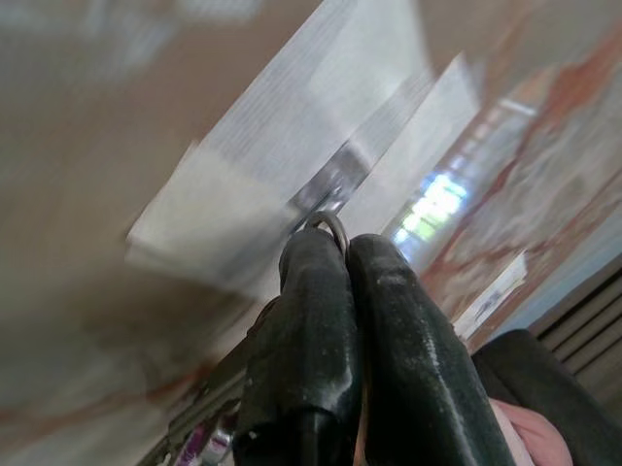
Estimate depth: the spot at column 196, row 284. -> Around 10.8 cm.
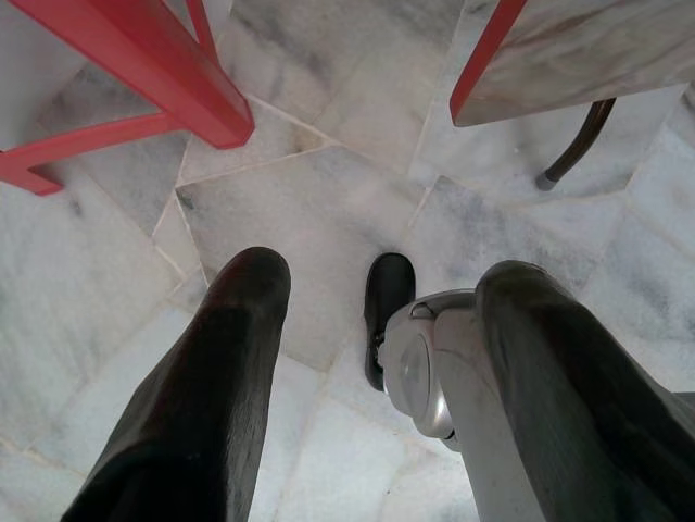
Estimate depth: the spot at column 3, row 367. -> Around 65.8 cm.
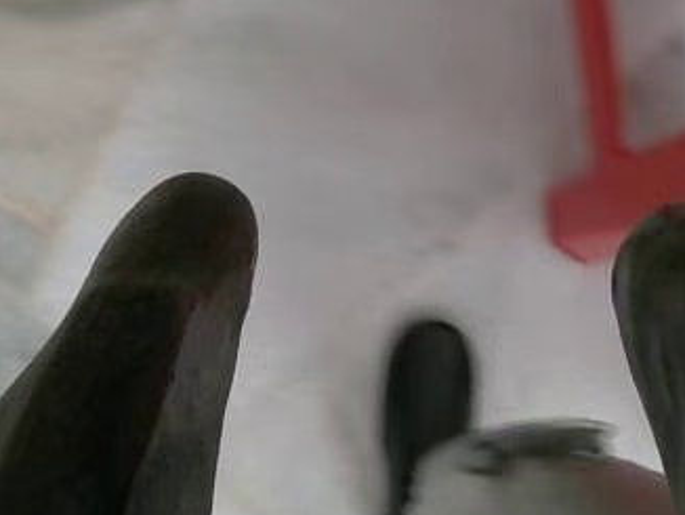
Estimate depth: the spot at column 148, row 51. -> Around 64.9 cm.
